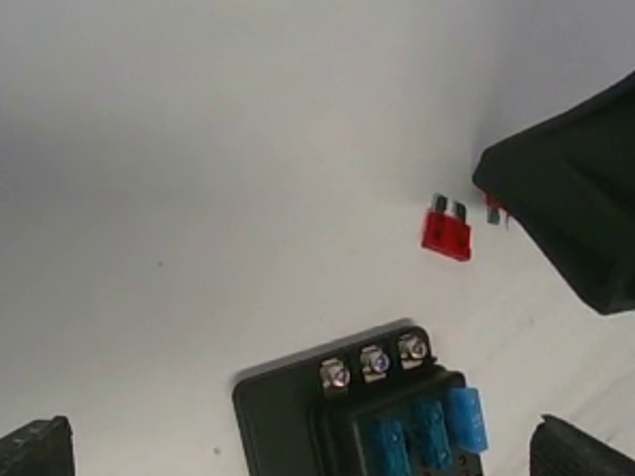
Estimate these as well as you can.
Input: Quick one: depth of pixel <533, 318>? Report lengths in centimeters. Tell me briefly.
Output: The distance from the camera to pixel <533, 318> is 30.0 centimeters.
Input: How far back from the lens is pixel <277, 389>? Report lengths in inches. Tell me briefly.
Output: Pixel <277, 389> lies at roughly 9.1 inches from the camera.
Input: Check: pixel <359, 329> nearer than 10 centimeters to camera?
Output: no
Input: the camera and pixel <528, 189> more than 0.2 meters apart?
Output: yes
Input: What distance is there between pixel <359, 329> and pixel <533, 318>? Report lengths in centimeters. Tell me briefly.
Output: The real-world distance between pixel <359, 329> and pixel <533, 318> is approximately 7.9 centimeters.
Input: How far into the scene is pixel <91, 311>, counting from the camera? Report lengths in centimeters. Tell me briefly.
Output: Looking through the camera, pixel <91, 311> is about 20.7 centimeters away.
